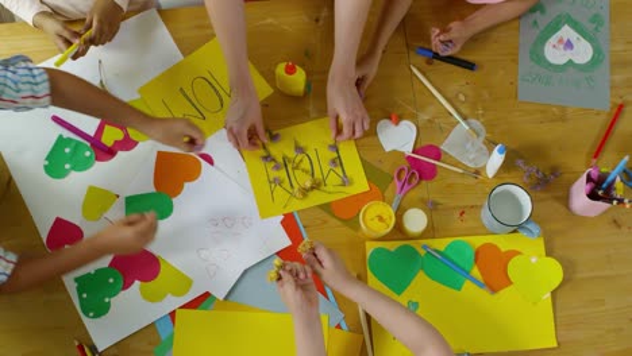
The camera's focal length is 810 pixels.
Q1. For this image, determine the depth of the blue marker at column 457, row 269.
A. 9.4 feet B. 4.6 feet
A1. B

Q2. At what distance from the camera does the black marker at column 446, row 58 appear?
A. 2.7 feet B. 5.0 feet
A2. B

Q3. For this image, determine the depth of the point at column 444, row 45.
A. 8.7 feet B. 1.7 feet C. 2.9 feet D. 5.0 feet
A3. D

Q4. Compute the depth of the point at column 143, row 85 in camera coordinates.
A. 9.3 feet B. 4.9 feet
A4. B

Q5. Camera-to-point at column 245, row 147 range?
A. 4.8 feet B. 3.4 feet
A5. A

